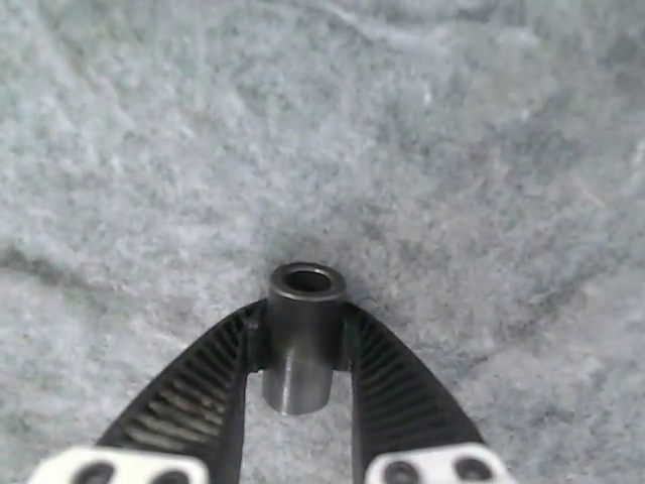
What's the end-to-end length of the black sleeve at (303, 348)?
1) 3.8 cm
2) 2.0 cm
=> 1) 3.8 cm
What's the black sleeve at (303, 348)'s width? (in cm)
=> 1.9 cm
